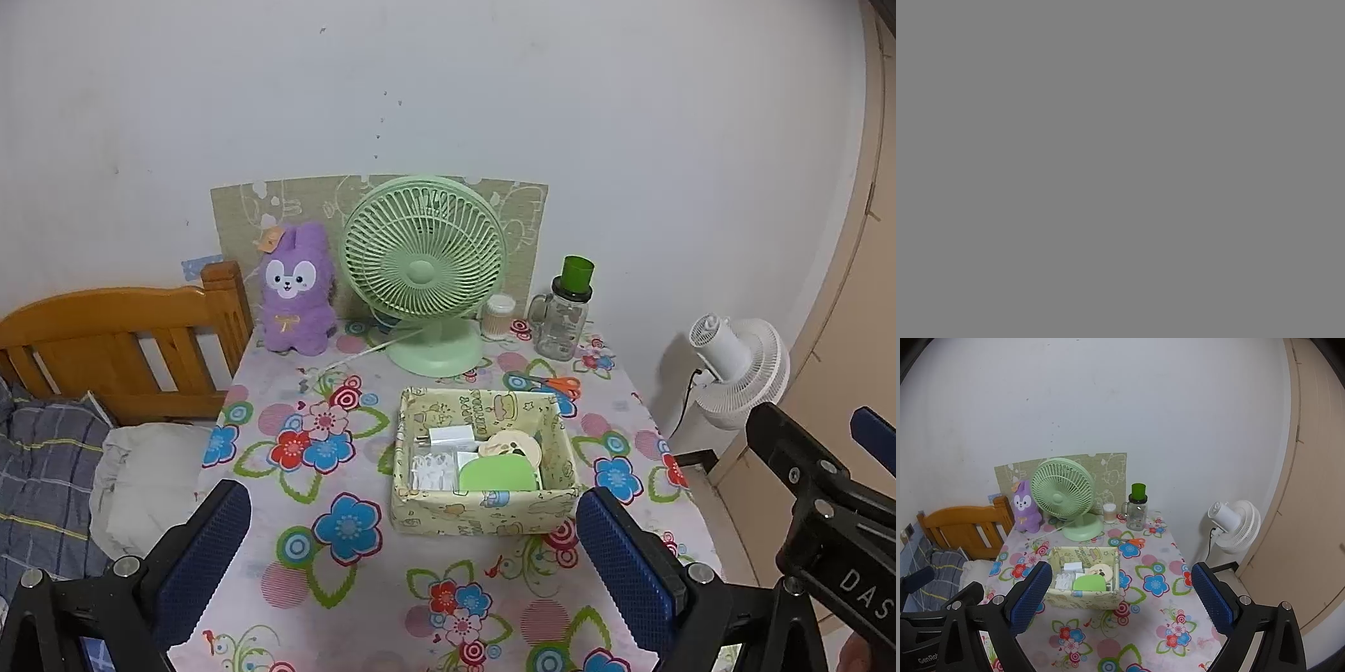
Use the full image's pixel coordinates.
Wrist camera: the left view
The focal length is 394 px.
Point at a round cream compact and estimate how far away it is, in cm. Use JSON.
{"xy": [511, 444], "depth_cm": 49.2}
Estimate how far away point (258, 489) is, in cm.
47.4
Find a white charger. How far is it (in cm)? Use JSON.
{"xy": [451, 434], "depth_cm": 48.5}
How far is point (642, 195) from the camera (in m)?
0.623
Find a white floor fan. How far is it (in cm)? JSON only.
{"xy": [735, 365], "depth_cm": 66.9}
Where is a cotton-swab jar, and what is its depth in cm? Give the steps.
Position in the image: (499, 313)
Edge pixels: (492, 340), (502, 293)
Span in pixels = sqrt((502 - 492)^2 + (340 - 293)^2) = 48 px
Real span: about 9.1 cm
Depth = focal length * real span / span in pixels = 394 * 9.1 / 48 = 74.7 cm
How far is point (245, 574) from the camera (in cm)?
38.3
